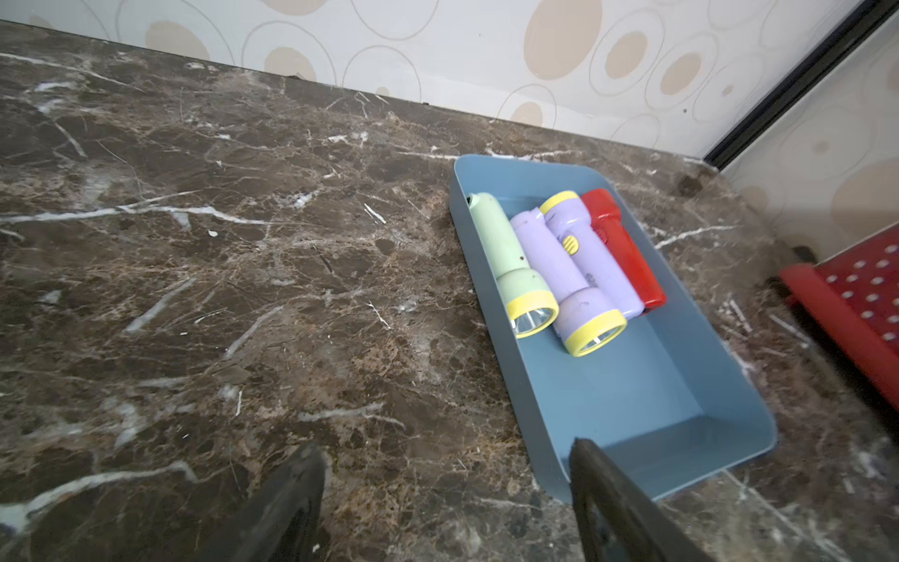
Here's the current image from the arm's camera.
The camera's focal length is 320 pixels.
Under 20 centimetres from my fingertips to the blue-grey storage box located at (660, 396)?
No.
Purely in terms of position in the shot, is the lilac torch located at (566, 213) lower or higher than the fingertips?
Higher.
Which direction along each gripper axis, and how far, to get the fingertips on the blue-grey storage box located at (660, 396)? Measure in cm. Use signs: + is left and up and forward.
(-17, -11, 13)
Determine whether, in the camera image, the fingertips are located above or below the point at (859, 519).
Above.
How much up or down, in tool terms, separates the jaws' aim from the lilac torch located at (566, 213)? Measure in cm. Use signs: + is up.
1
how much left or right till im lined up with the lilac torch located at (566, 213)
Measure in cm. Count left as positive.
-11
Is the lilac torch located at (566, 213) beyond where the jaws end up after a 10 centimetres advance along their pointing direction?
Yes.
